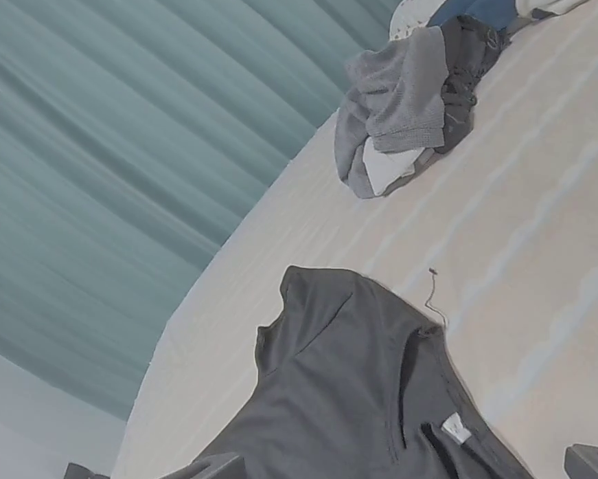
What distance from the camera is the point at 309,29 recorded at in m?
1.478

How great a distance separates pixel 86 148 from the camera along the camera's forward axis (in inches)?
65.56

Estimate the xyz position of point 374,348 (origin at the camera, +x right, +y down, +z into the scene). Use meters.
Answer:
(0.061, 0.091, 0.285)

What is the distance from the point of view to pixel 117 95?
1568 mm

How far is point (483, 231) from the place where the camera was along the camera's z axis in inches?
10.36

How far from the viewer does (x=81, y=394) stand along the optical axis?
91.25 inches

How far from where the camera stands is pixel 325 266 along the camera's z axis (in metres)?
0.486

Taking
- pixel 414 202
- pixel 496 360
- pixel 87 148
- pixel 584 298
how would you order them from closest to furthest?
1. pixel 584 298
2. pixel 496 360
3. pixel 414 202
4. pixel 87 148

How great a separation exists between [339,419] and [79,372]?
2600mm

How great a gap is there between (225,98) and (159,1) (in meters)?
0.520

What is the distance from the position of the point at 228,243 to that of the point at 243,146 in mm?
500

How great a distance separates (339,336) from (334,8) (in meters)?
1.563

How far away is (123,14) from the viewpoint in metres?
1.414

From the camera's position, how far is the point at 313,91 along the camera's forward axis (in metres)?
1.584

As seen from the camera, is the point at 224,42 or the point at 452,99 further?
the point at 224,42

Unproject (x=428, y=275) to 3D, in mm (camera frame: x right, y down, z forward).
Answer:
(111, 30, 293)

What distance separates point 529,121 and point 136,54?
5.521 feet

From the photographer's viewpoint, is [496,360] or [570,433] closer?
[570,433]

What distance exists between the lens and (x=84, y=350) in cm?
215.8

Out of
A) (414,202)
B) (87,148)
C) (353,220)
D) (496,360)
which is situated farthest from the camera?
(87,148)

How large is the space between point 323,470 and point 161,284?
189.7 centimetres

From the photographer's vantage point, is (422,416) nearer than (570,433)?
No

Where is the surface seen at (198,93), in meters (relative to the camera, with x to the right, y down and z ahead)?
(-0.464, -0.647, 1.580)
